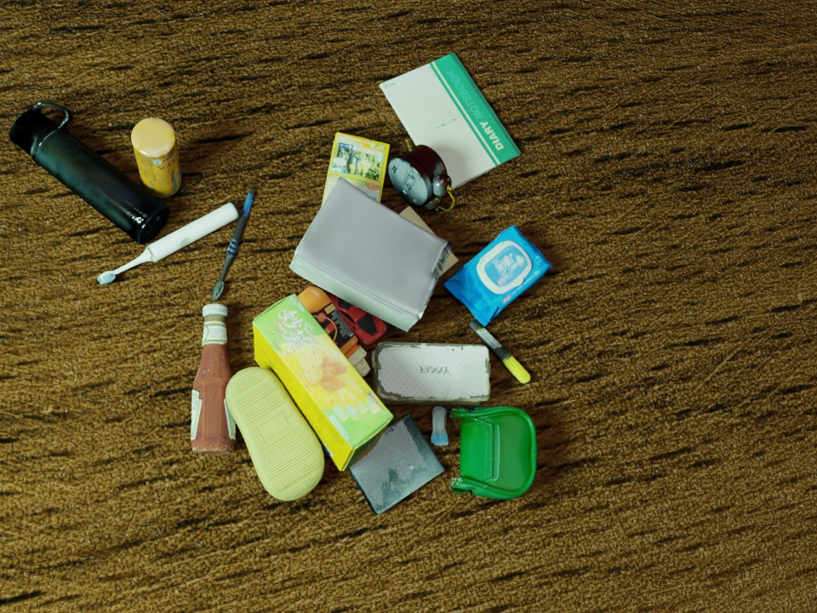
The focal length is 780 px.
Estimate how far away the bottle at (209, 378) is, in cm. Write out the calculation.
Edge pixels: (212, 302), (212, 453)
Physical span ≈ 20.8 cm
Apparent span = 453 − 302 = 151 px
Distance = focal length × physical span ÷ apparent span = 780 × 20.8 ÷ 151 = 107.4 cm
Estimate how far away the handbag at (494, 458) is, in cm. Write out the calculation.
Edge pixels: (496, 406), (496, 499)
Physical span ≈ 13.1 cm
Apparent span = 499 − 406 = 93 px
Distance = focal length × physical span ÷ apparent span = 780 × 13.1 ÷ 93 = 109.9 cm
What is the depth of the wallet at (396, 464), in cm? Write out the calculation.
Edge pixels: (359, 486), (427, 441)
Physical span ≈ 11.5 cm
Apparent span = √((427 − 359)² + (486 − 441)²) = 82 px
Distance = focal length × physical span ÷ apparent span = 780 × 11.5 ÷ 82 = 109.4 cm
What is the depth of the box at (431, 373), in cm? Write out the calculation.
Edge pixels: (373, 372), (490, 375)
Physical span ≈ 16.9 cm
Apparent span = √((490 − 373)² + (375 − 372)²) = 117 px
Distance = focal length × physical span ÷ apparent span = 780 × 16.9 ÷ 117 = 112.7 cm
